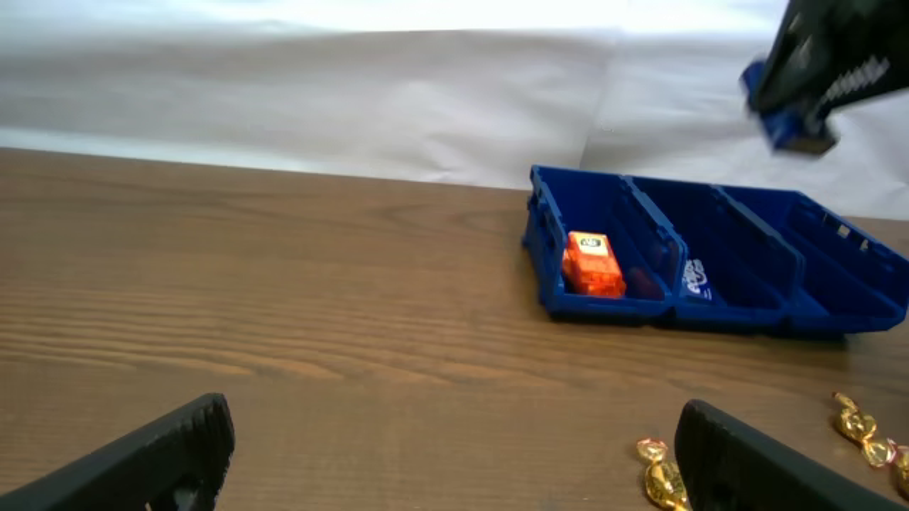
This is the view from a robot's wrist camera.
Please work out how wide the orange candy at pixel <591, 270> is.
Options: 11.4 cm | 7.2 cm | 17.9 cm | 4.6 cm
4.6 cm
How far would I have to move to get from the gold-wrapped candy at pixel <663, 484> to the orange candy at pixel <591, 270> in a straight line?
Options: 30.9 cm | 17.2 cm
17.2 cm
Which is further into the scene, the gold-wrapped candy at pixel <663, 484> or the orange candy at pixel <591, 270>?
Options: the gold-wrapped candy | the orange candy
the orange candy
